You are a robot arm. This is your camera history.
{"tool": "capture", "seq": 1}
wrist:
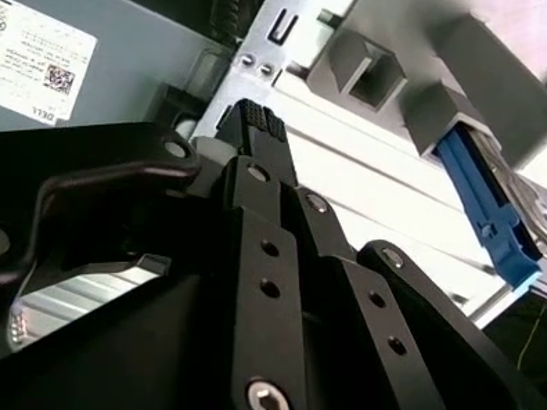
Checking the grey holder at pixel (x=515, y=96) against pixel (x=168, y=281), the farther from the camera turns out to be the grey holder at pixel (x=515, y=96).
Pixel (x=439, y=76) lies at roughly 366 millimeters from the camera.
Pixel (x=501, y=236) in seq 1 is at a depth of 275 millimeters.
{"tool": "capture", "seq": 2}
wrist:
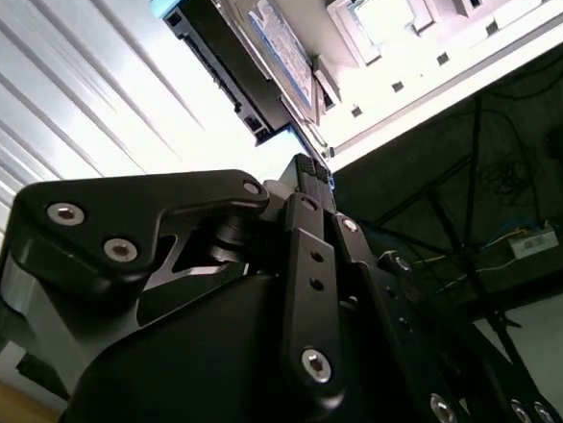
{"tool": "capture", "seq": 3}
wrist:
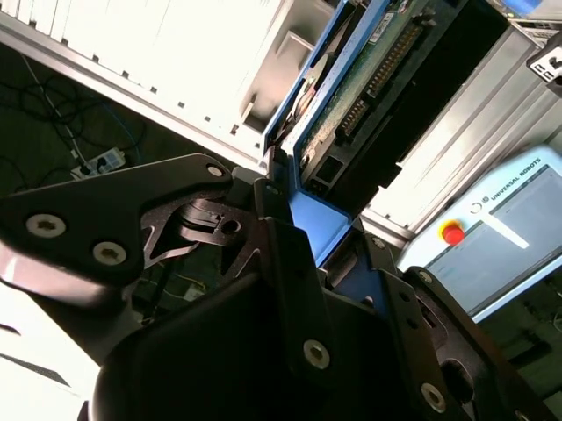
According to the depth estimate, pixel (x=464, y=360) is 98 millimeters from the camera.
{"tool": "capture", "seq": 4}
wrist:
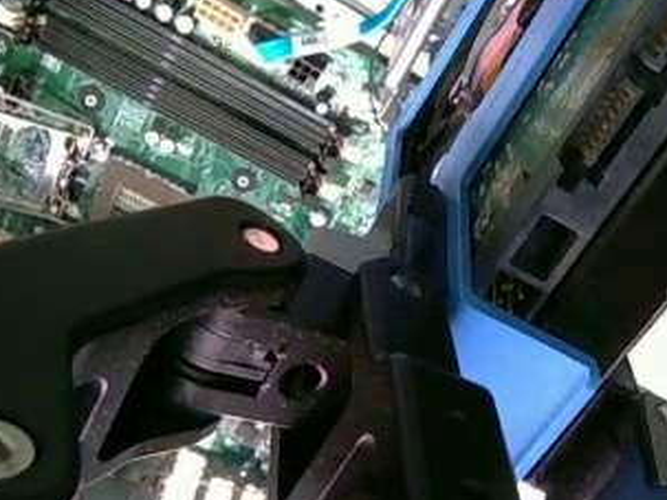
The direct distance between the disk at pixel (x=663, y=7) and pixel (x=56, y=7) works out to 323 millimeters.
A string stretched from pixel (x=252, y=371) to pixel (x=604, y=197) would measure 56 millimeters.
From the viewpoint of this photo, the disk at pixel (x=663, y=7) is 117 millimeters away.
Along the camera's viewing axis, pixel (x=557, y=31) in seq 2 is 288 millimeters out.
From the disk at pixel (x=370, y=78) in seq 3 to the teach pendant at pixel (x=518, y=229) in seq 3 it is 547 millimeters.
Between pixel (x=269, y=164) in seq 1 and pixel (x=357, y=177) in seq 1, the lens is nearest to pixel (x=269, y=164) in seq 1.
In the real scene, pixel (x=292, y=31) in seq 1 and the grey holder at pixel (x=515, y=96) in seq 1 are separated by 144 millimeters, point to point.
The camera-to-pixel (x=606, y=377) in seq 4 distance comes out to 130 millimeters.
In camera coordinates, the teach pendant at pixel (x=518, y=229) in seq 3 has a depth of 538 millimeters.
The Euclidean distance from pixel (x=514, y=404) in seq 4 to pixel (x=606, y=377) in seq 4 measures 15 millimeters.
